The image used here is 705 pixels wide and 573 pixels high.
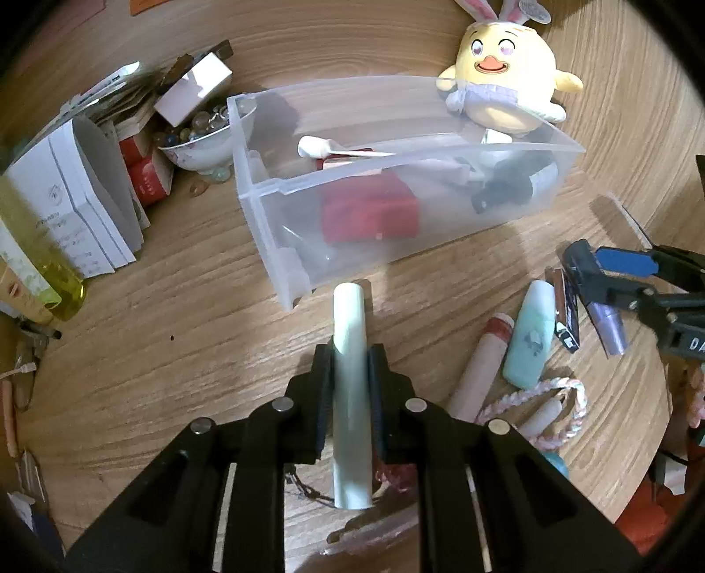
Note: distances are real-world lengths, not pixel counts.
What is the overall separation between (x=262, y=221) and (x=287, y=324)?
6.6 centimetres

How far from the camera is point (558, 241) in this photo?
0.179 m

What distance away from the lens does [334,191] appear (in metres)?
0.097

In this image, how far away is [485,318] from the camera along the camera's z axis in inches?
5.58

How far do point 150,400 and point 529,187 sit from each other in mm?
283

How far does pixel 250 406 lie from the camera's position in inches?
4.54

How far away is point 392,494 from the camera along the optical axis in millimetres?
92

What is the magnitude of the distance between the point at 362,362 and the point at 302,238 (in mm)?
59

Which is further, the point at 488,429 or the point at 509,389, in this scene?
the point at 509,389

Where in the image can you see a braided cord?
(568, 419)

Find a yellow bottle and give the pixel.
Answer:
[39, 264]

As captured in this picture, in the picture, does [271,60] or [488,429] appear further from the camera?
[271,60]

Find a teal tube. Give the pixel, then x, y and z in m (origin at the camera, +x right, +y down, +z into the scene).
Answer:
(531,335), at (0.094, 0.026, 0.118)

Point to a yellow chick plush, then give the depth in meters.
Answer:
(507, 83), 0.219 meters

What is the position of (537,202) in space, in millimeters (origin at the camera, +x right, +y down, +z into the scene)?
(158, -70, 184)

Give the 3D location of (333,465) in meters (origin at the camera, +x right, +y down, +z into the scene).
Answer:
(-0.008, 0.074, 0.094)

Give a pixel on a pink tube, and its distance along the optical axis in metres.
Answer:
(483,366), 0.113 metres

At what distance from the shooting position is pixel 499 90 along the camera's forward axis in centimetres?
21.9

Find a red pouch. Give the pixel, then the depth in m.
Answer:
(370, 213), 0.118 m

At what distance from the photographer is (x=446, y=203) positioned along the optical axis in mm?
136

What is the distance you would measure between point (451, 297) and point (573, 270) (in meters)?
0.094

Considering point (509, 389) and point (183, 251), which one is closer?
point (509, 389)

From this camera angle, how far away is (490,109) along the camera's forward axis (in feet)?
0.717
